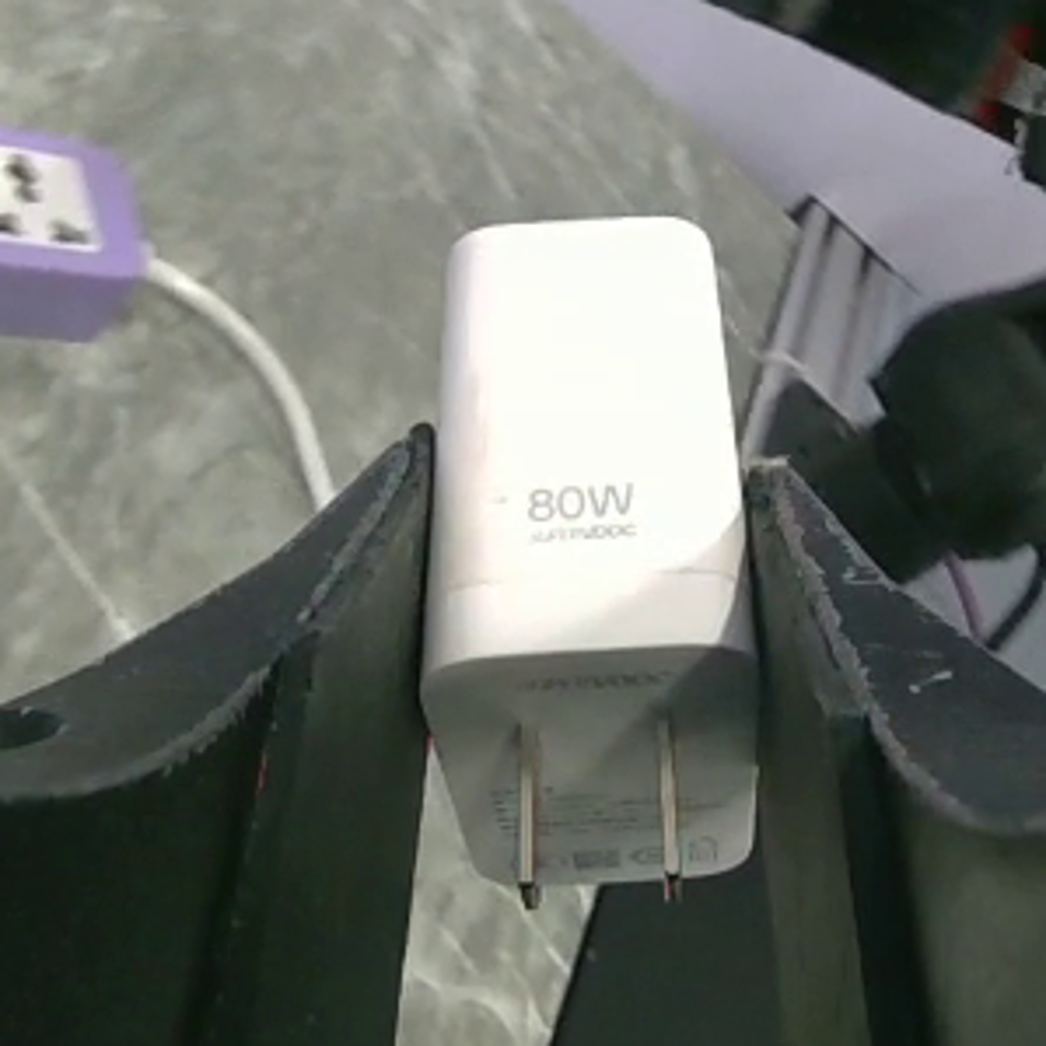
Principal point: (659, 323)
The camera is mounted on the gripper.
Operator: What is the 3D position of the plug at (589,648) relative to the camera, given as x, y, z in m with axes x right, y down, z forward?
Robot: [-0.006, 0.028, 0.118]
